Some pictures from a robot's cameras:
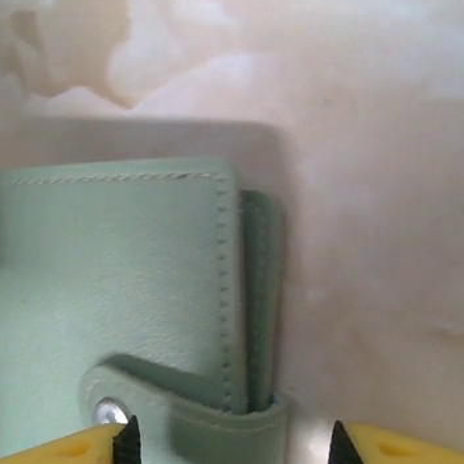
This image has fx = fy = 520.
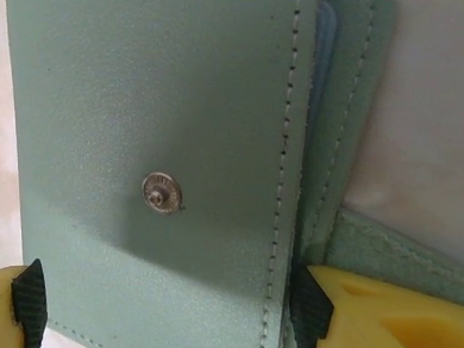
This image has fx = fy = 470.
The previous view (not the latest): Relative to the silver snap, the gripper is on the right.
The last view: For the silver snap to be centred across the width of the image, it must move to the right.
